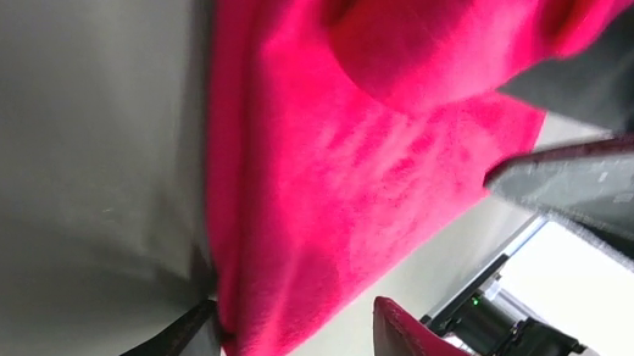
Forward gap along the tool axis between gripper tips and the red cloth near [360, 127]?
About 2.1 cm, forward only.

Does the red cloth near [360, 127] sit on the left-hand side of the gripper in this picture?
no

